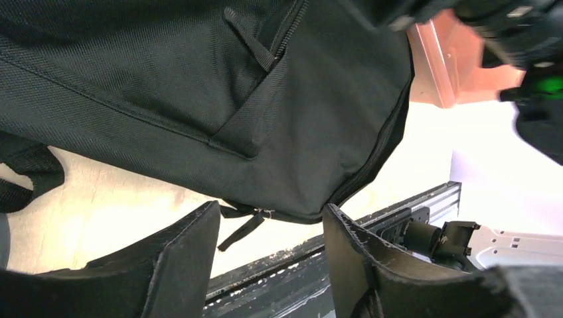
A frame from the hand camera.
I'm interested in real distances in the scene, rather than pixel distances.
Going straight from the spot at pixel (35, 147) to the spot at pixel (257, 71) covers 16.8 centimetres.
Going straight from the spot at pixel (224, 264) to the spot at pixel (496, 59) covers 32.1 centimetres.
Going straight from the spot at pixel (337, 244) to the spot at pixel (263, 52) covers 15.9 centimetres.
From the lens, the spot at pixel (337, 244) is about 10.6 centimetres away.
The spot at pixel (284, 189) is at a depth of 26.8 centimetres.
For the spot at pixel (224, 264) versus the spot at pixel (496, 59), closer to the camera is the spot at pixel (496, 59).
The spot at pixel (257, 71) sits 22.1 centimetres from the camera.
